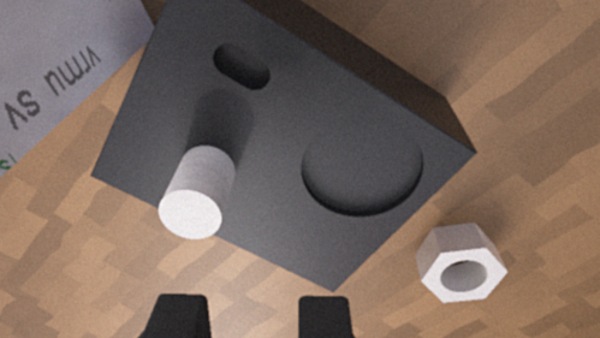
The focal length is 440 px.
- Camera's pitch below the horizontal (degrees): 57°
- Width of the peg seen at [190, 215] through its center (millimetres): 17 mm
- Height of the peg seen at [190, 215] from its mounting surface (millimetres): 23 mm
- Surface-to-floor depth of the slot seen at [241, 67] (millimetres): 5 mm
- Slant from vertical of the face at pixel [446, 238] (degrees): 0°
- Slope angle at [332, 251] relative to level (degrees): 0°
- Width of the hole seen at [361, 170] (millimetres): 38 mm
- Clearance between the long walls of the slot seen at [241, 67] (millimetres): 9 mm
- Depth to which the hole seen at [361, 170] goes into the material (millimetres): 3 mm
